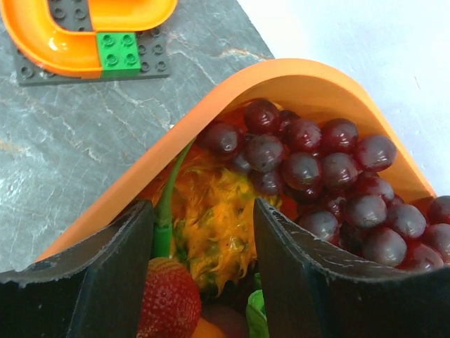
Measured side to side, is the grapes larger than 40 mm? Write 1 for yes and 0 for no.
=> 0
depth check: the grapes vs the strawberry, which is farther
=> The grapes
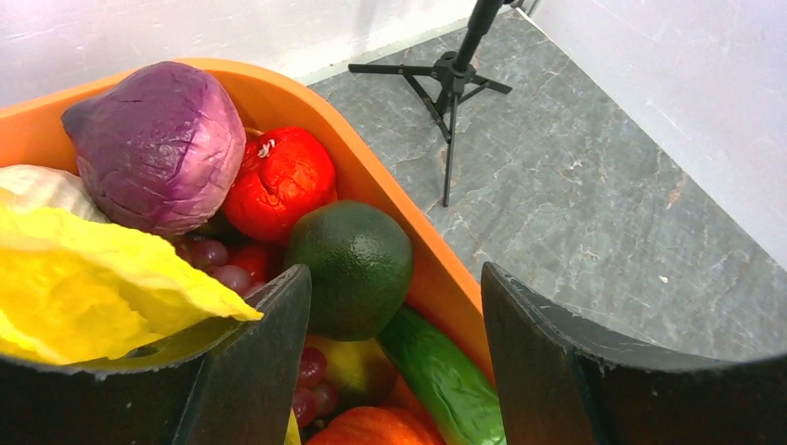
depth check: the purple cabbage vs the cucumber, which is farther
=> The cucumber
